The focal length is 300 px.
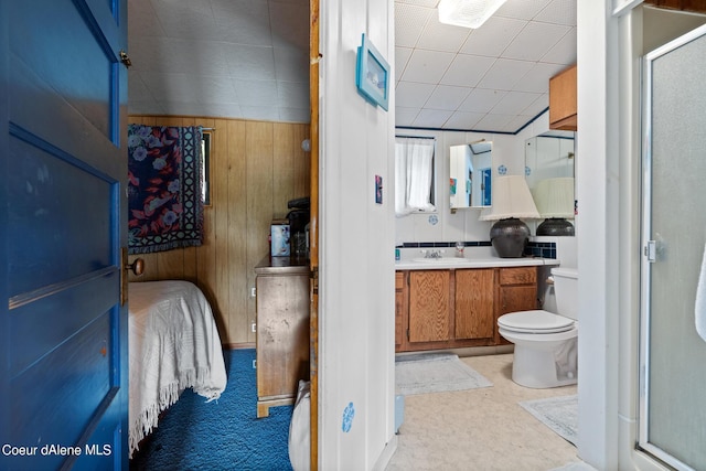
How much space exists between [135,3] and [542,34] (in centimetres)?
248

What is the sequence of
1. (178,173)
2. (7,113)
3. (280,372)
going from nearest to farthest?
1. (7,113)
2. (280,372)
3. (178,173)

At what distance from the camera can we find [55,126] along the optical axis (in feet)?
1.89

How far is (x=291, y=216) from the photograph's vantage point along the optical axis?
235 centimetres

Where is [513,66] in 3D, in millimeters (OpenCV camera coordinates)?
(1226, -1289, 2293)

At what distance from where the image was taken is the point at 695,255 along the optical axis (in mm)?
1143

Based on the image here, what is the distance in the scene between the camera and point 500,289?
2.61 m

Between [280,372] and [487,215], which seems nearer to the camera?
[280,372]

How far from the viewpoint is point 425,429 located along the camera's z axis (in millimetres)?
1646

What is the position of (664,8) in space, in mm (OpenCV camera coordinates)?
(1309, -955, 1261)

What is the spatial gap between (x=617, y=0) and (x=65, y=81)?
1.94 m

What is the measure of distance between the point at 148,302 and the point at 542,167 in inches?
130

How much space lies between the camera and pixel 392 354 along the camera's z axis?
4.55 feet

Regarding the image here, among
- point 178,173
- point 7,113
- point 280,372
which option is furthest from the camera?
point 178,173

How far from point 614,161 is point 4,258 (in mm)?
1884

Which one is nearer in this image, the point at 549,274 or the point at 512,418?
the point at 512,418

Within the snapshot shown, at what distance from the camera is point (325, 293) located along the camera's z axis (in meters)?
0.95

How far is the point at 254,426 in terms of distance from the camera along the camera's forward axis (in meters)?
1.66

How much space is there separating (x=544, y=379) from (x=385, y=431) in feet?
4.53

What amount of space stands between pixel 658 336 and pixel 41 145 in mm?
2035

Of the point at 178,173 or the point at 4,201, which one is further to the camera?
the point at 178,173

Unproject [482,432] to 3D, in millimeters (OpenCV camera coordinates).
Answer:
(698, 1063, 1615)

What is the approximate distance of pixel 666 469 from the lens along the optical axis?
1.19m
